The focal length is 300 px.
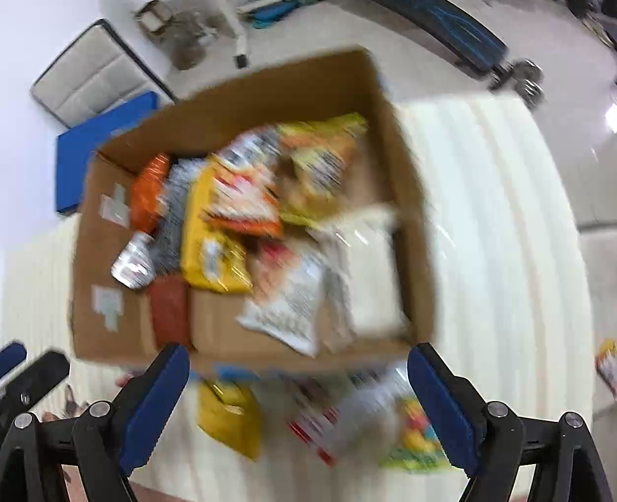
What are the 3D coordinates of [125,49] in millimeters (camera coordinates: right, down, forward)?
(-582, -664, 694)

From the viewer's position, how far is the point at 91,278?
0.946 ft

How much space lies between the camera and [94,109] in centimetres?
84.4

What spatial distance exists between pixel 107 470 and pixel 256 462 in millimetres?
314

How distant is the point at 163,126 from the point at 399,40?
1433mm

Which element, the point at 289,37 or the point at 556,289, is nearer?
the point at 556,289

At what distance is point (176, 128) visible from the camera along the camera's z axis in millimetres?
315

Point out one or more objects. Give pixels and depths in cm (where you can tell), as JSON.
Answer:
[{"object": "yellow bag", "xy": [211, 234], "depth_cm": 31.7}, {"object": "cardboard box", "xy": [416, 242]}, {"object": "yellow pack", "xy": [230, 415], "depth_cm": 26.8}]

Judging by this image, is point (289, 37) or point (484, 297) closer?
point (484, 297)

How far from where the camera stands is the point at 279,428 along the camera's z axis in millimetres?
293

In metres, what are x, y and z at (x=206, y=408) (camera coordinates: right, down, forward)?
(-0.103, 0.159, 0.268)

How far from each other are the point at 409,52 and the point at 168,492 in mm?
1723

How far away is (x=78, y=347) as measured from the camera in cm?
24.8

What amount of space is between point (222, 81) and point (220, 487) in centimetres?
47.0

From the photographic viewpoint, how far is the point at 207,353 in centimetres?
32.4

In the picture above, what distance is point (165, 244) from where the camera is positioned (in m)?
0.336

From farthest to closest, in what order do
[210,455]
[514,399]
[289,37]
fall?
[289,37], [210,455], [514,399]

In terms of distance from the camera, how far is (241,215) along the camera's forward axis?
0.284 meters
